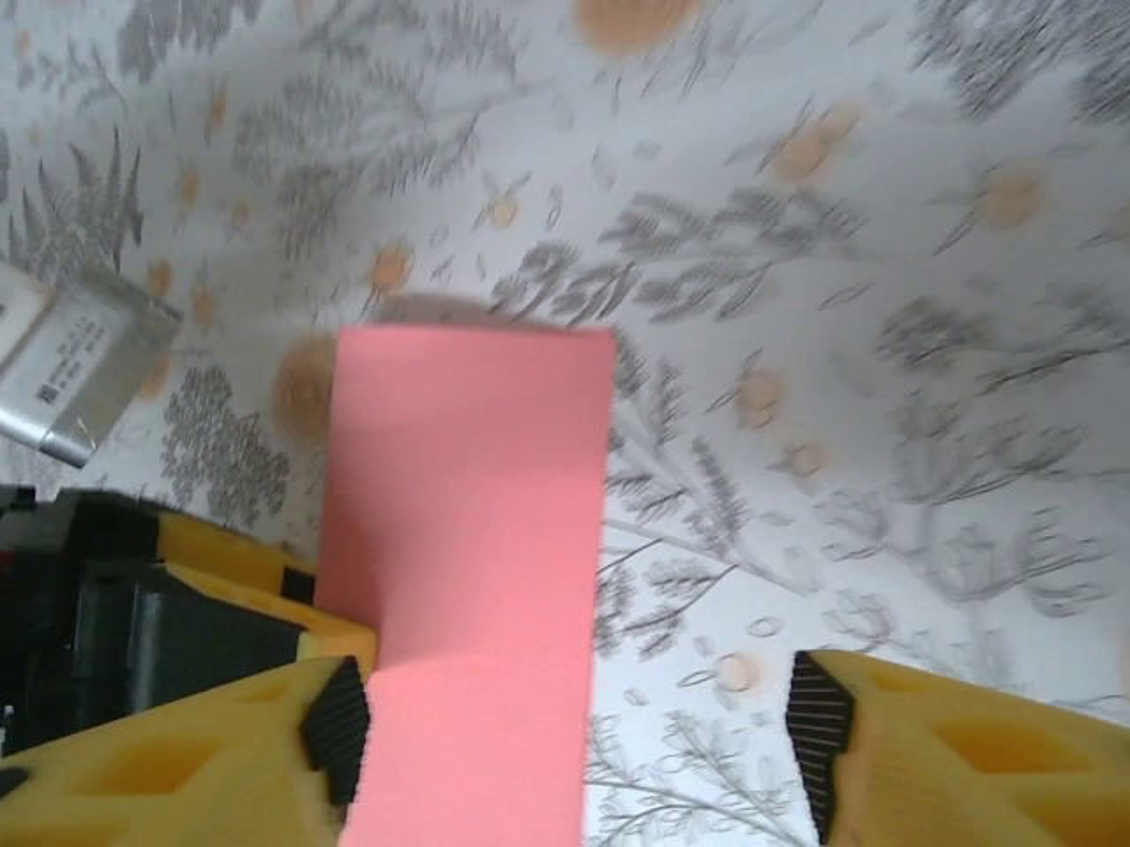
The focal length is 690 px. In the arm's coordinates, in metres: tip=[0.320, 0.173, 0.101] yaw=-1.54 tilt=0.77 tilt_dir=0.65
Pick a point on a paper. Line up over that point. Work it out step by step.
Paper: at (468, 530)
Where the gripper would land: (749, 616)
Error right in the image ≈ -0.079 m
Error up in the image ≈ 0.022 m
Image right, in the arm's axes = (cos(yaw), sin(yaw)) = (cos(-1.54), sin(-1.54)) = (0.031, -1.000)
Image up, in the arm's axes = (-sin(yaw), cos(yaw)) = (1.000, 0.031)
Move = error right × image right + error up × image up = -0.079 × (0.031, -1.000) + 0.022 × (1.000, 0.031) = (0.020, 0.080) m
New position = tip + move = (0.320, 0.173) + (0.020, 0.080) = (0.340, 0.253) m
Length of the move = √(0.020² + 0.080²) = 0.082 m
Lined up before the move (within 0.02 m)? 0.082 ≥ 0.02, so no
